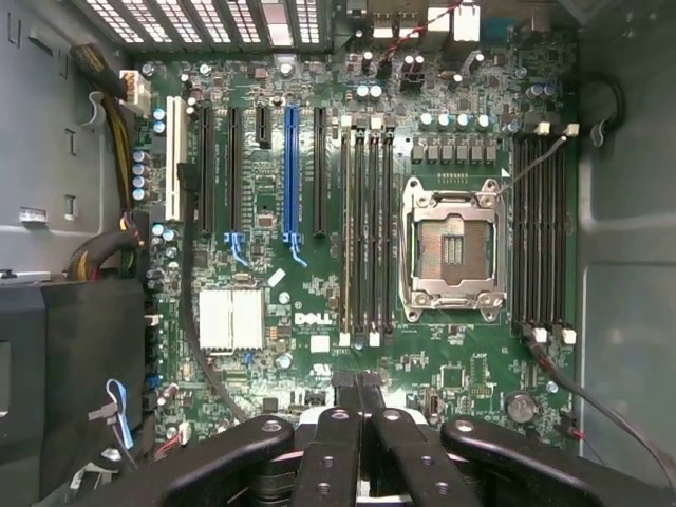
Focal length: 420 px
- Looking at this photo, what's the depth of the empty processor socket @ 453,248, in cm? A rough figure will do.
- around 30 cm
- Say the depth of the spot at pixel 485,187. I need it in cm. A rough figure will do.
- around 30 cm
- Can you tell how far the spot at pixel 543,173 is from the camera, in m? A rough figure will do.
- around 0.30 m
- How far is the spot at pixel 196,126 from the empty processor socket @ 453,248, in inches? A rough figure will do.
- around 8 in
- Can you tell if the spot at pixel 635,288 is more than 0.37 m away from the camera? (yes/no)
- no
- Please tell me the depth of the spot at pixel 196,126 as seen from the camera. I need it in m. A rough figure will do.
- around 0.30 m
